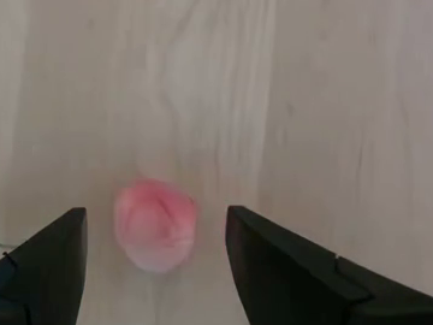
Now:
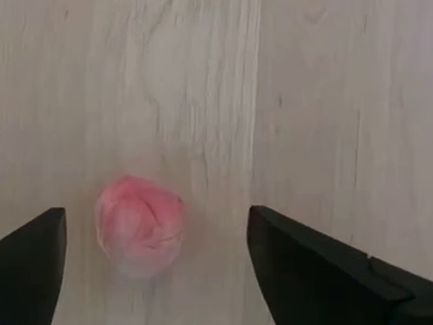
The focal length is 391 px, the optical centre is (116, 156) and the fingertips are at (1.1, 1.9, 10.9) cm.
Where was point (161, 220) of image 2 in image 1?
[175, 220]
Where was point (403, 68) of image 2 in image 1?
[407, 79]
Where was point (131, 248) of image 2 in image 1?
[148, 246]
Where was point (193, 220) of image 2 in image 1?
[204, 220]
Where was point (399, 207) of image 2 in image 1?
[396, 209]
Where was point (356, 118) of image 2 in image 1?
[359, 125]
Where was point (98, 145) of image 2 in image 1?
[117, 146]
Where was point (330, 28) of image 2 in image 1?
[339, 41]
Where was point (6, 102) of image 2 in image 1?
[33, 105]
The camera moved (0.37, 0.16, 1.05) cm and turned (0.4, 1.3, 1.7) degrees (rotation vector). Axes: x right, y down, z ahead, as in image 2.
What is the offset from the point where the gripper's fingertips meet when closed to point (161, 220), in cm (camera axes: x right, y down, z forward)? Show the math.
Same point in image 1: (175, 220)
Lens distortion: small
Without the rotation = (175, 220) rotated by (-0.4, -1.3, -1.7) degrees = (168, 221)
Parallax in x = 168 − 161 = 7 px, too small to triangulate
Depth ≈ 11.3 cm
Right of the camera = (x − centre x) × depth ÷ focal length = (161 − 116) × 11.3 ÷ 391 = 1.3 cm
Down from the camera = (y − centre y) × depth ÷ focal length = (220 − 156) × 11.3 ÷ 391 = 1.8 cm
Offset = (right, down, depth) − fingertips = (1.3, 1.8, 11.3) − (1.1, 1.9, 10.9) = (0.2, -0.1, 0.4) cm
If I closed now, would that point be between the fingertips? yes
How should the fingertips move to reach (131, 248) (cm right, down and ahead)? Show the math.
Same point in image 1: (148, 246)
Lens distortion: small
Without the rotation = (148, 246) rotated by (-0.4, -1.3, -1.7) degrees = (142, 248)
Parallax in x = 142 − 131 = 11 px
Pixels from centre = 142 − 116 = 26 px
Depth = (focal length × move right − pixels from centre × move ahead) ÷ parallax = (391 × 0.37 − 26 × 1.05) ÷ 11 = (144.67 − 27.3) ÷ 11 = 117.37 ÷ 11 = 10.7 cm
Right of the camera = (x − centre x) × depth ÷ focal length = (131 − 116) × 10.7 ÷ 391 = 0.4 cm
Down from the camera = (y − centre y) × depth ÷ focal length = (248 − 156) × 10.7 ÷ 391 = 2.5 cm
Offset = (right, down, depth) − fingertips = (0.4, 2.5, 10.7) − (1.1, 1.9, 10.9) = (-0.7, 0.6, -0.2) cm
If I closed now, would that point be between the fingertips? yes
